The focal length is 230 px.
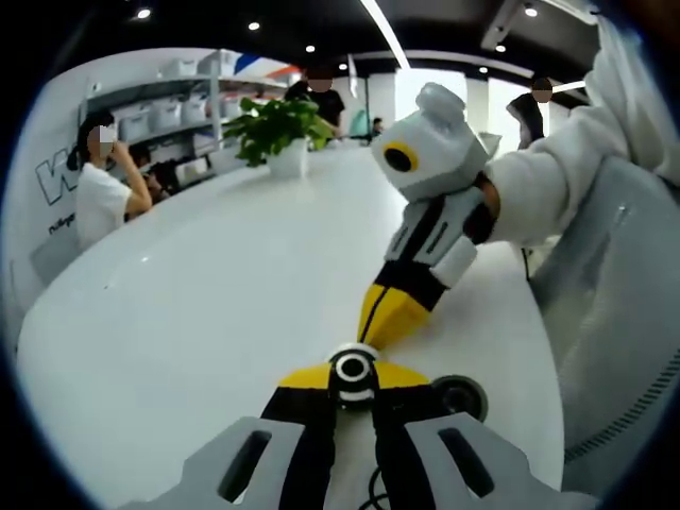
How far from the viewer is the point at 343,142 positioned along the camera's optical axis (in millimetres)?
1688

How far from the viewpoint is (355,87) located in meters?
1.538

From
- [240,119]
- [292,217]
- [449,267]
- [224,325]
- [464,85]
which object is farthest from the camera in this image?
[464,85]

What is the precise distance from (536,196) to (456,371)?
0.528ft

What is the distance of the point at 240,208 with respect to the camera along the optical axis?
1.496 feet

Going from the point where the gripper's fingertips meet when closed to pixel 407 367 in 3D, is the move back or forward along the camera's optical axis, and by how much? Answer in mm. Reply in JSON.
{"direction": "forward", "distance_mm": 21}

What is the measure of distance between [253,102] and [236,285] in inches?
26.79

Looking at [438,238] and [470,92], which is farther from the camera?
[470,92]

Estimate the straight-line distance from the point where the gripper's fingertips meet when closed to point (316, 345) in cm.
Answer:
4.9

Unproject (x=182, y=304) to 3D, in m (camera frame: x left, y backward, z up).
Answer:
(0.177, -0.193, -0.049)

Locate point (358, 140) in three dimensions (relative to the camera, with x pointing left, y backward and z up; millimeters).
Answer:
(-101, -1761, 1024)

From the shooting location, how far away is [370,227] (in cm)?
32.3

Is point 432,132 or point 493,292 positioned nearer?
point 432,132

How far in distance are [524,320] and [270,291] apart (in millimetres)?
245

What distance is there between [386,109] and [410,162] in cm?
514.6

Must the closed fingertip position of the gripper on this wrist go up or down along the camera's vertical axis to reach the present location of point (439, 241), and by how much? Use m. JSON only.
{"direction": "up", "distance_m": 0.070}

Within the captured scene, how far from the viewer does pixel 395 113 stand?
4078mm

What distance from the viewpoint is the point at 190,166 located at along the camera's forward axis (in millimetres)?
1769

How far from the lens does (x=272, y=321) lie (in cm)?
17.8

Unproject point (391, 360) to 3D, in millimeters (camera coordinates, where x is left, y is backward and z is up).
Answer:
(-31, -142, -70)

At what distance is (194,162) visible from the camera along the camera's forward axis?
5.965 ft

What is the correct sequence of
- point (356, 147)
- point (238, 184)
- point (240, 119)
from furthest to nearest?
point (356, 147) → point (238, 184) → point (240, 119)

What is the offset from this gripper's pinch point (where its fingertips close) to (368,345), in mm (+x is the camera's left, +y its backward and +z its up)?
(-10, -20, 4)

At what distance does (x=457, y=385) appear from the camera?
0.101 m

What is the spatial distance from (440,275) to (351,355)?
0.236ft

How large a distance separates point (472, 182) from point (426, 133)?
4.7 centimetres

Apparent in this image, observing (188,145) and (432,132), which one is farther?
(188,145)
